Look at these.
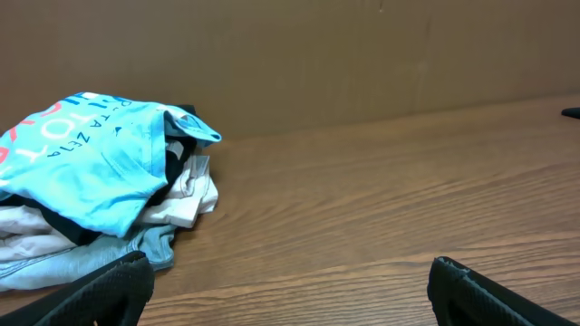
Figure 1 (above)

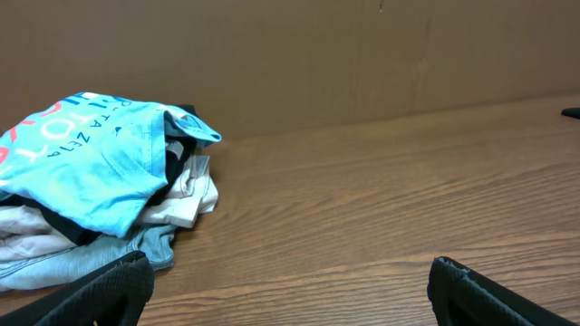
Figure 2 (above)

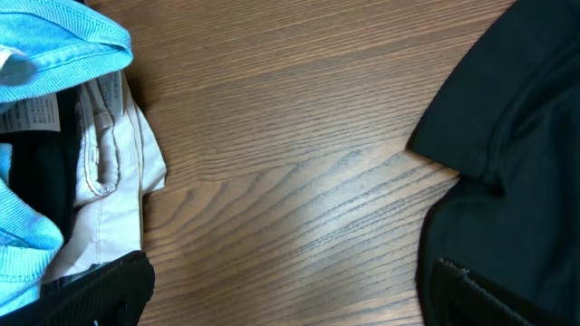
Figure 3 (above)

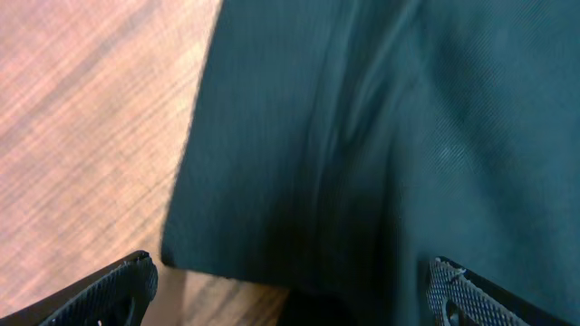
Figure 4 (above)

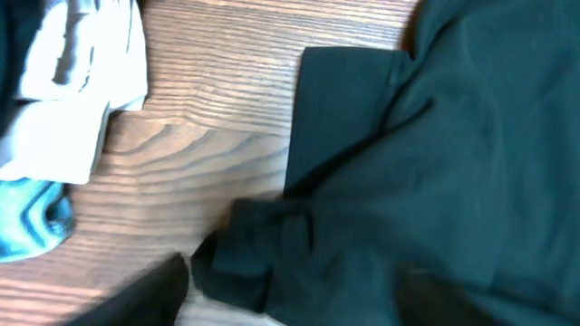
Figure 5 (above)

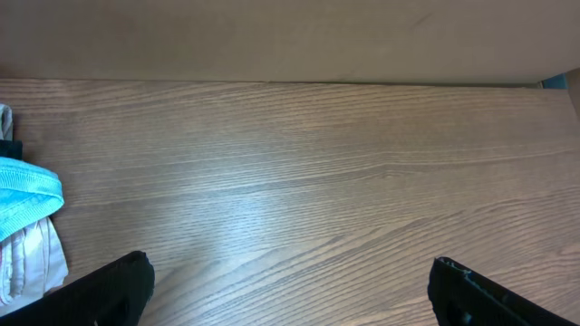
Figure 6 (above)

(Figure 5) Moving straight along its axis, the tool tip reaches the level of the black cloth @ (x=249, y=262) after 8.1 centimetres.
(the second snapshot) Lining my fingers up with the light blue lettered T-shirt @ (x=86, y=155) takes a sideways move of 23.0 centimetres left.
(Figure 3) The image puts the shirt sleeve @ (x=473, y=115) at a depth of 25.2 centimetres.
